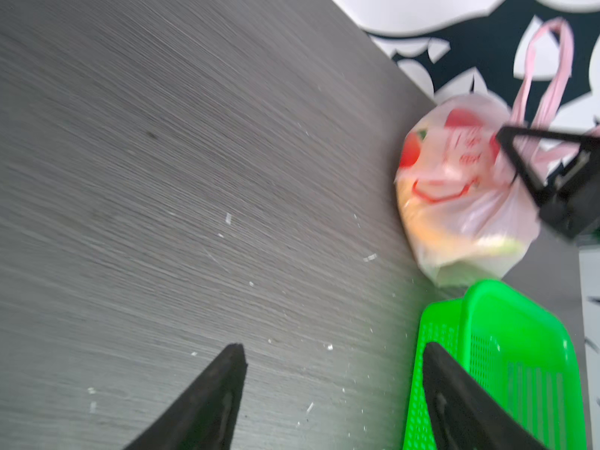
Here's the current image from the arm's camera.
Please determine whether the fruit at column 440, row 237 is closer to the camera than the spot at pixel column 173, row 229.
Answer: No.
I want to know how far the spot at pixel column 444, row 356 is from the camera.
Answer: That's 8 centimeters.
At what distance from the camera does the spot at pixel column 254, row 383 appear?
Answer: Its depth is about 26 centimeters.
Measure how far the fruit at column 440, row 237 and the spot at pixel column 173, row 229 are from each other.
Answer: My estimate is 30 centimeters.
